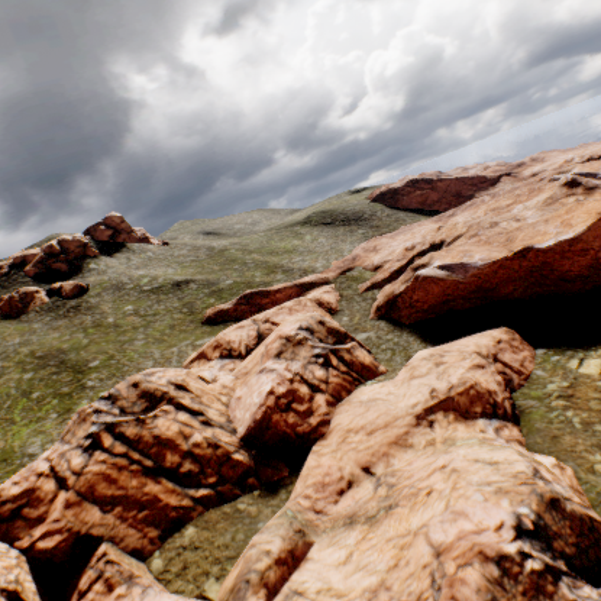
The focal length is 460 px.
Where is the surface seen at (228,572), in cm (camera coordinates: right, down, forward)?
(-402, 1498, 2812)

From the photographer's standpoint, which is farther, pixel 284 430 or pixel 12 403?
pixel 12 403

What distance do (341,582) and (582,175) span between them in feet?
224

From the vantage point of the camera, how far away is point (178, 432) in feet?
114

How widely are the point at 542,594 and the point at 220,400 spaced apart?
27150mm

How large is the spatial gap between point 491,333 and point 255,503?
24778mm

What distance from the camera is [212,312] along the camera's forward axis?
62.1 meters

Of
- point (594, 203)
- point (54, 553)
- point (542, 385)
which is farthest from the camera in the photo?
point (594, 203)

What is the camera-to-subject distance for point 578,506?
22130 millimetres

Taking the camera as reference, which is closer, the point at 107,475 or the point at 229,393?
the point at 107,475

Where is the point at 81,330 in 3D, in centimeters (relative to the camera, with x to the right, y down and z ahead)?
(-2859, 363, 6208)

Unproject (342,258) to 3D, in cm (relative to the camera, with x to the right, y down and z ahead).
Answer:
(665, -690, 7256)

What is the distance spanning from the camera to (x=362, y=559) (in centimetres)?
2470

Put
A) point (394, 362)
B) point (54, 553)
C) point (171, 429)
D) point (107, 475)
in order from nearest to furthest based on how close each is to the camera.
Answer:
point (54, 553)
point (107, 475)
point (171, 429)
point (394, 362)

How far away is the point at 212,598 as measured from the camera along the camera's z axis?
88.4ft

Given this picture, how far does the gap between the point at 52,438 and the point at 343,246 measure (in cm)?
5077

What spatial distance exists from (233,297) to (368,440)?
1464 inches

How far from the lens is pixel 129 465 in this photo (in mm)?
32379

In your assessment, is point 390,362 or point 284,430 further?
point 390,362

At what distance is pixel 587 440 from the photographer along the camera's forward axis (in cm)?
3181

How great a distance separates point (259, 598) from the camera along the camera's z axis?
24323mm

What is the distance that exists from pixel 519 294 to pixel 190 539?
39.0 metres

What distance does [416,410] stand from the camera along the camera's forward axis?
112 ft
